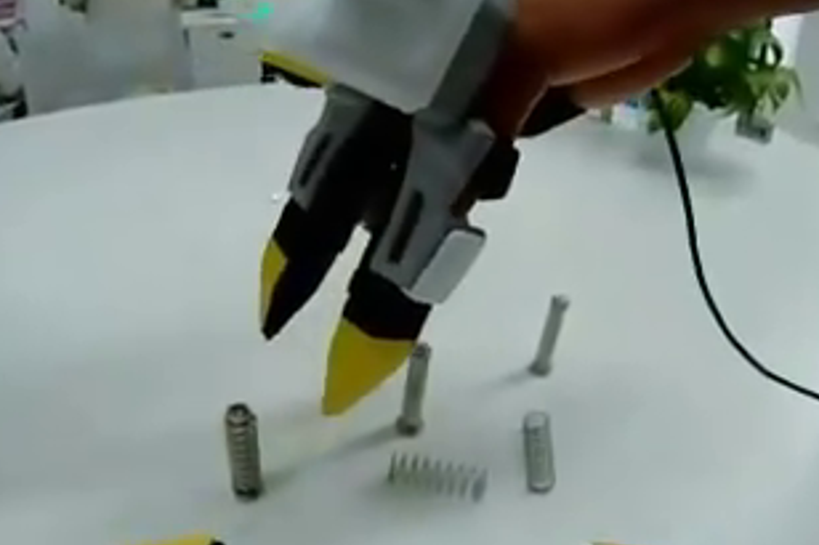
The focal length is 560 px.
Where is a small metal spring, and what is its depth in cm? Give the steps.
Location: (424, 474)
Endpoints: (388, 467), (485, 485)
Size in the image = √((485 - 388)² + (485 - 467)²) = 99 px
True size ≈ 5.3 cm
Distance = focal length × true size / size in the image = 560 × 5.3 / 99 = 30.0 cm
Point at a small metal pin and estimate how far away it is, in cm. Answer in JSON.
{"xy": [562, 301], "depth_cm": 35.1}
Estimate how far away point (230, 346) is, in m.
0.367
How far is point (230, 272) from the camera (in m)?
0.447
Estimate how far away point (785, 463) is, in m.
0.311
